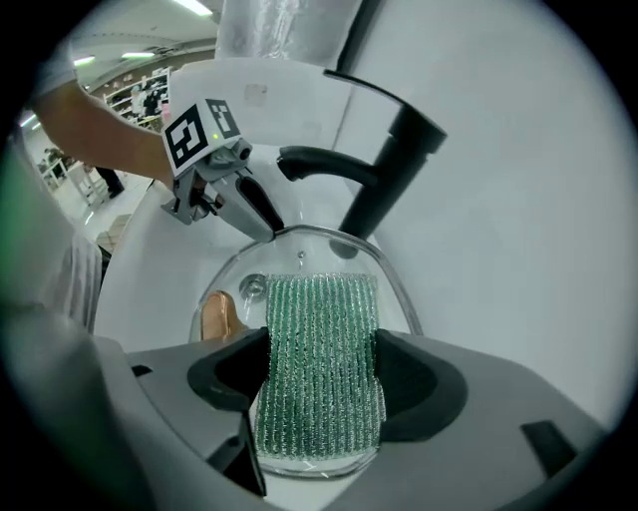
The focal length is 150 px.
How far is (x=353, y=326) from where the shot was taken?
8.6 centimetres

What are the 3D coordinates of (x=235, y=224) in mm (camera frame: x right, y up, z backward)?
(-106, 39, -171)

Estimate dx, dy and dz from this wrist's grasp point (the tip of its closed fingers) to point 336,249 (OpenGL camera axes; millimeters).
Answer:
(29, 62, -104)

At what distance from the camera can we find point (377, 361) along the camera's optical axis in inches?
2.99

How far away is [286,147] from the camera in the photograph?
0.316 ft

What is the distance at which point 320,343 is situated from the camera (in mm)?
81

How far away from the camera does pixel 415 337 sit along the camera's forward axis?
0.206ft

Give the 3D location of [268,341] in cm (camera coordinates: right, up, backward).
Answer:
(-3.1, -5.1, -7.9)

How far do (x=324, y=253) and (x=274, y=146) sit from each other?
0.384m

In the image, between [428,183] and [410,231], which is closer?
[428,183]

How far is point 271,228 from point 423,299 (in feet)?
0.767

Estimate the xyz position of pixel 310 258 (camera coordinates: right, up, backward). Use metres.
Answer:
(-0.015, -0.005, -0.215)

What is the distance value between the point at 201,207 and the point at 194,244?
138 millimetres

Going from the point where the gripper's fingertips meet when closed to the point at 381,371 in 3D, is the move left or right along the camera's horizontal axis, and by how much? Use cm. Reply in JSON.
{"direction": "right", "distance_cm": 4.2}

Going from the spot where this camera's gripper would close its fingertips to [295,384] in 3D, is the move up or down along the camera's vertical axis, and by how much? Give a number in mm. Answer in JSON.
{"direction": "down", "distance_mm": 23}

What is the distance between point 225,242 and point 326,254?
0.737 ft

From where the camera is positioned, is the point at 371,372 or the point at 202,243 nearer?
the point at 371,372

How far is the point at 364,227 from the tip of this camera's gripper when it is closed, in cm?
11.4

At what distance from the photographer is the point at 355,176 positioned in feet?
0.376

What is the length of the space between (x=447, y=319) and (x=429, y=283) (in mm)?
53

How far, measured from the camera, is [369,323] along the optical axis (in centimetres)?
8.6

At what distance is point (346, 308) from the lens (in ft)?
0.297

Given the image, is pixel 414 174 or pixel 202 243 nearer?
pixel 414 174

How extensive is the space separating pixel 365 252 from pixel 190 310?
0.970 feet

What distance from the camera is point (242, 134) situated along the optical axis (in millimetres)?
332

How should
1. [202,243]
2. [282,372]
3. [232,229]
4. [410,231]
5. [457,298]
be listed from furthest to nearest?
[232,229], [202,243], [410,231], [457,298], [282,372]

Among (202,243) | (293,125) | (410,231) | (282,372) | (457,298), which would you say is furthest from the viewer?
(293,125)
